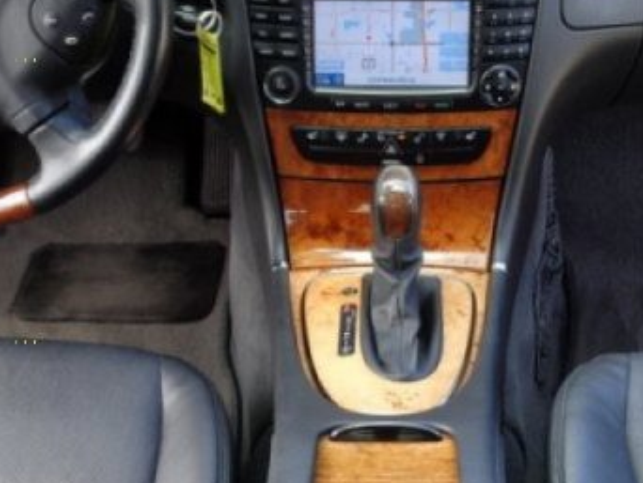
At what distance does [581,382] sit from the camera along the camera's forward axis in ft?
4.14

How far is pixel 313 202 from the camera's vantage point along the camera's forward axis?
1.64 m

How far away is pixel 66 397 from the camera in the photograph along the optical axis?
130 centimetres

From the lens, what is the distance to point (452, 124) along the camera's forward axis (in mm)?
1563

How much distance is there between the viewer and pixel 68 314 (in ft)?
6.94

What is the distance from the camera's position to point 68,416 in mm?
1279

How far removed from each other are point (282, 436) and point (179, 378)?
155mm

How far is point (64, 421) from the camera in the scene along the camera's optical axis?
127 cm

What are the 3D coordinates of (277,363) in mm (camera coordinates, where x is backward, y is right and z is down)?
(-1503, -61, 174)

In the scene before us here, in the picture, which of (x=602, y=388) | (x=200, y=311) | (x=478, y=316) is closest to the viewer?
(x=602, y=388)

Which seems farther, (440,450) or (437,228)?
(437,228)

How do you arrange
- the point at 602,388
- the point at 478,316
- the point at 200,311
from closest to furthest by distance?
the point at 602,388 → the point at 478,316 → the point at 200,311

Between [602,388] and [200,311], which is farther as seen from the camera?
[200,311]

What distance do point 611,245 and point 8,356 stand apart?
127 centimetres

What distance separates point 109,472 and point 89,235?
1.10 meters

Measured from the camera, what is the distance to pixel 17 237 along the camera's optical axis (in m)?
2.27

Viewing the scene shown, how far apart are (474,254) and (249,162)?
0.38 m

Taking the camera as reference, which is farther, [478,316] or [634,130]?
[634,130]

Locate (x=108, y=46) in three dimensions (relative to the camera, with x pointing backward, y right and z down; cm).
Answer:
(-131, -26, -24)

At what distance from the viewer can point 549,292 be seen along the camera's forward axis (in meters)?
1.93

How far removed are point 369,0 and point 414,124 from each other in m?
0.20

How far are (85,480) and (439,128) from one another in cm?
72

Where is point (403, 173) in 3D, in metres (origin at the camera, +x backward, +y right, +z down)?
(-1.32, 0.10, -0.09)
